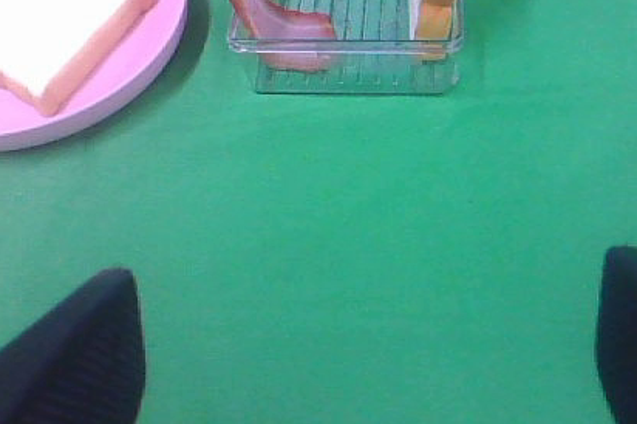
Operator: Relative to the gripper, is the bacon strip at pixel (268, 19) on the left? True or false?
Robot: true
Operator: The bacon strip at pixel (268, 19): still ahead of the fingertips after they advance 20 cm in the direction they face? True or false?
Robot: true
